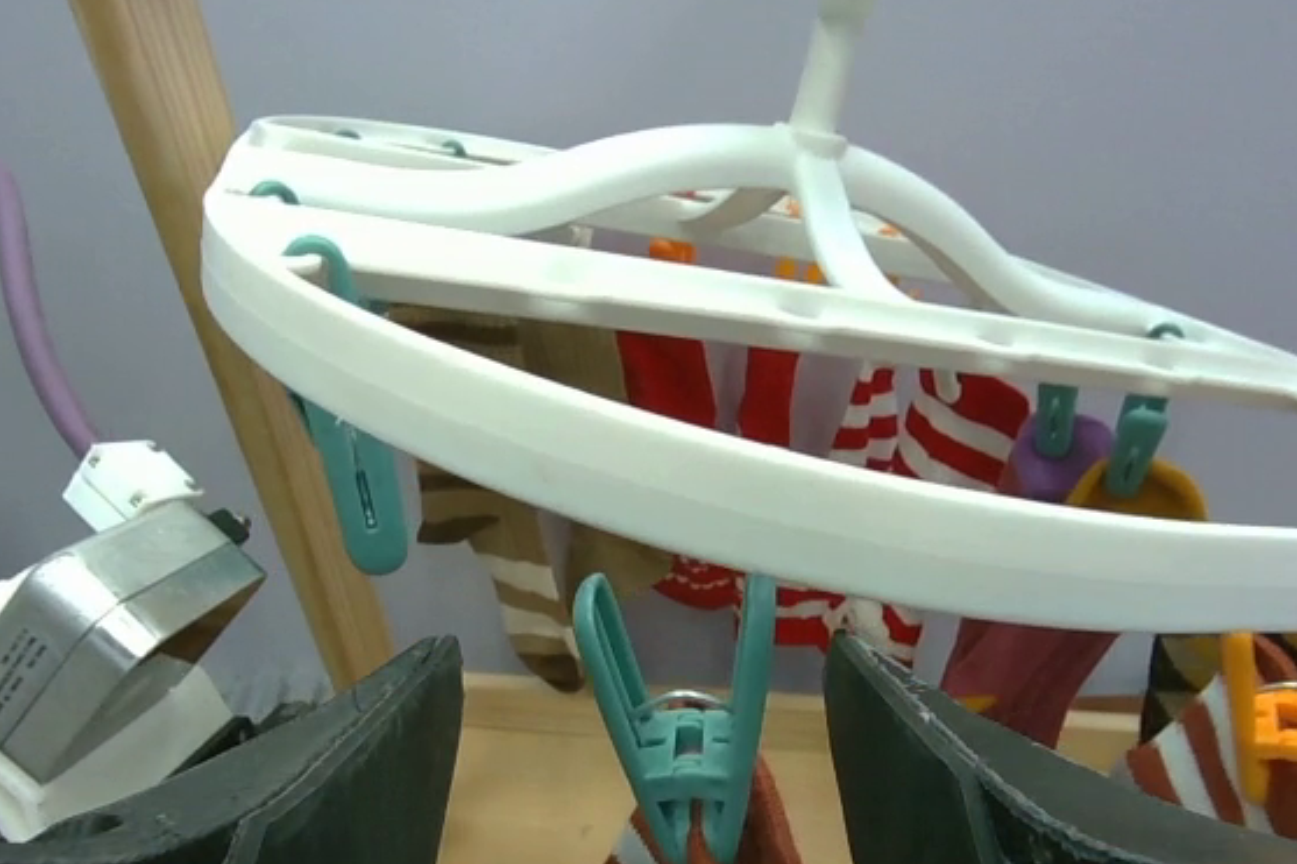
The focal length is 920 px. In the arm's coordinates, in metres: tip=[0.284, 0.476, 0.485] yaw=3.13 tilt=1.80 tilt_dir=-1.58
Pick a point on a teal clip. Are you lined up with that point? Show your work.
Teal clip: pixel (683, 762)
Spot straight below the gripper: (640, 719)
Error right in the picture ≈ 0.007 m
Error up in the picture ≈ -0.007 m
Picture right, in the arm's axes = (cos(yaw), sin(yaw)) = (cos(3.13), sin(3.13)) = (-1.000, 0.012)
Picture up, in the arm's axes = (-sin(yaw), cos(yaw)) = (-0.012, -1.000)
Move = error right × picture right + error up × picture up = 0.007 × (-1.000, 0.012) + (-0.007) × (-0.012, -1.000) = (-0.007, 0.007) m
Goal = tip + move = (0.284, 0.476) + (-0.007, 0.007) = (0.277, 0.483) m
Length of the move = √((-0.007)² + 0.007²) = 0.010 m
Lined up (within 0.02 m)? 0.010 < 0.02, so yes
